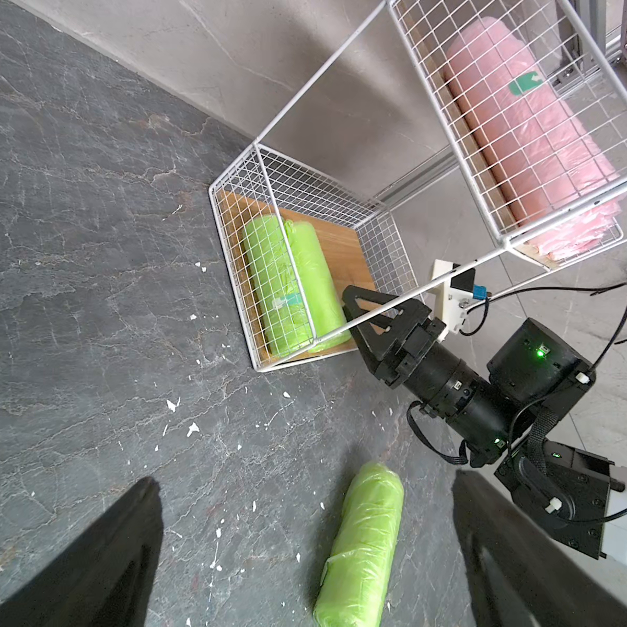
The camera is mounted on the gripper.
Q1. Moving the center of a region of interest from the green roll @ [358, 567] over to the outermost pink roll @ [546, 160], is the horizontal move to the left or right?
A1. right

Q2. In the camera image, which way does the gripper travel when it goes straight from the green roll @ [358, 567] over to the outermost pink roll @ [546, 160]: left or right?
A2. right

